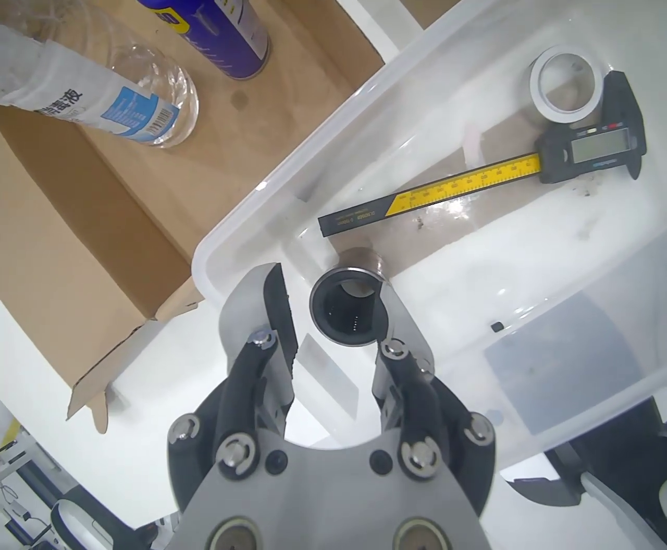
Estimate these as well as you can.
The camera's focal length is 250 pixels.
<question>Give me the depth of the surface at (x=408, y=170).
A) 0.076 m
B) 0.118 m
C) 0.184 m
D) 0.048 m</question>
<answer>C</answer>
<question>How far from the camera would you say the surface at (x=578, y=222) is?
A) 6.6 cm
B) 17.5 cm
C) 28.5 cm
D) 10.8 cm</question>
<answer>B</answer>
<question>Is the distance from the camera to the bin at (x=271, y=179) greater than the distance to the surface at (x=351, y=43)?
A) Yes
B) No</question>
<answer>B</answer>
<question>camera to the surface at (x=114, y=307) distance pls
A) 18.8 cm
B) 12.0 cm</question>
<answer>A</answer>
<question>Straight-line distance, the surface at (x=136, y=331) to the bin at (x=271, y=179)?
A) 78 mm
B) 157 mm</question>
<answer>B</answer>
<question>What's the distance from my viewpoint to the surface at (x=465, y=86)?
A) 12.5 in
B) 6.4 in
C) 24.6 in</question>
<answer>B</answer>
